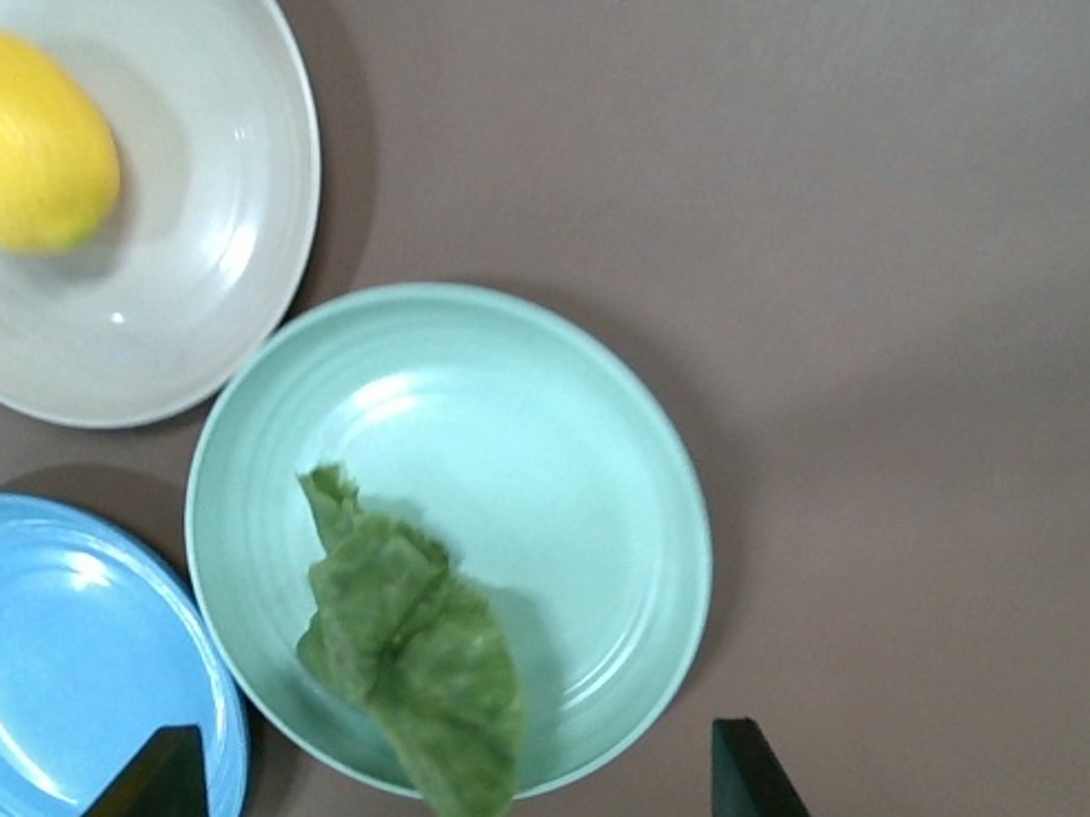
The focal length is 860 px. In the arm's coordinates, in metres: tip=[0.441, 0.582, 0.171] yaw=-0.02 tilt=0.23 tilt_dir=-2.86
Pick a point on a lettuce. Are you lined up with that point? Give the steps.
Lettuce: pixel (407, 640)
Spot straight below the gripper: (580, 504)
Gap right in the image ≈ -0.063 m
Gap up in the image ≈ -0.050 m
Image right, in the arm's axes = (cos(yaw), sin(yaw)) = (cos(-0.02), sin(-0.02)) = (1.000, -0.020)
Image up, in the arm's axes = (-sin(yaw), cos(yaw)) = (0.020, 1.000)
Move = gap right * image right + gap up * image up = -0.063 * (1.000, -0.020) + (-0.050) * (0.020, 1.000) = (-0.064, -0.049) m
Goal = tip + move = (0.441, 0.582) + (-0.064, -0.049) = (0.377, 0.533) m
Distance to move = sqrt((-0.064)^2 + (-0.049)^2) = 0.081 m
Lined up (within 0.02 m)? 0.081 >= 0.02, so no
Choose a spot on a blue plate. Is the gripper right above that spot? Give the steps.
Blue plate: pixel (21, 640)
Spot straight below the gripper: (580, 504)
Gap right in the image ≈ -0.254 m
Gap up in the image ≈ -0.075 m
Image right, in the arm's axes = (cos(yaw), sin(yaw)) = (cos(-0.02), sin(-0.02)) = (1.000, -0.020)
Image up, in the arm's axes = (-sin(yaw), cos(yaw)) = (0.020, 1.000)
Move = gap right * image right + gap up * image up = -0.254 * (1.000, -0.020) + (-0.075) * (0.020, 1.000) = (-0.256, -0.070) m
Goal = tip + move = (0.441, 0.582) + (-0.256, -0.070) = (0.185, 0.512) m
Distance to move = sqrt((-0.256)^2 + (-0.070)^2) = 0.265 m
Lined up (within 0.02 m)? 0.265 >= 0.02, so no
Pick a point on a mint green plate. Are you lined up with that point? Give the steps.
Mint green plate: pixel (480, 418)
Spot straight below the gripper: (580, 504)
Gap right in the image ≈ -0.038 m
Gap up in the image ≈ 0.031 m
Image right, in the arm's axes = (cos(yaw), sin(yaw)) = (cos(-0.02), sin(-0.02)) = (1.000, -0.020)
Image up, in the arm's axes = (-sin(yaw), cos(yaw)) = (0.020, 1.000)
Move = gap right * image right + gap up * image up = -0.038 * (1.000, -0.020) + 0.031 * (0.020, 1.000) = (-0.037, 0.032) m
Goal = tip + move = (0.441, 0.582) + (-0.037, 0.032) = (0.404, 0.614) m
Distance to move = sqrt((-0.037)^2 + 0.032^2) = 0.049 m
Lined up (within 0.02 m)? 0.049 >= 0.02, so no
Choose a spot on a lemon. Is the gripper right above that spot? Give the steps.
Lemon: pixel (3, 140)
Spot straight below the gripper: (580, 504)
Gap right in the image ≈ -0.183 m
Gap up in the image ≈ 0.130 m
Image right, in the arm's axes = (cos(yaw), sin(yaw)) = (cos(-0.02), sin(-0.02)) = (1.000, -0.020)
Image up, in the arm's axes = (-sin(yaw), cos(yaw)) = (0.020, 1.000)
Move = gap right * image right + gap up * image up = -0.183 * (1.000, -0.020) + 0.130 * (0.020, 1.000) = (-0.180, 0.134) m
Goal = tip + move = (0.441, 0.582) + (-0.180, 0.134) = (0.261, 0.716) m
Distance to move = sqrt((-0.180)^2 + 0.134^2) = 0.224 m
Lined up (within 0.02 m)? 0.224 >= 0.02, so no
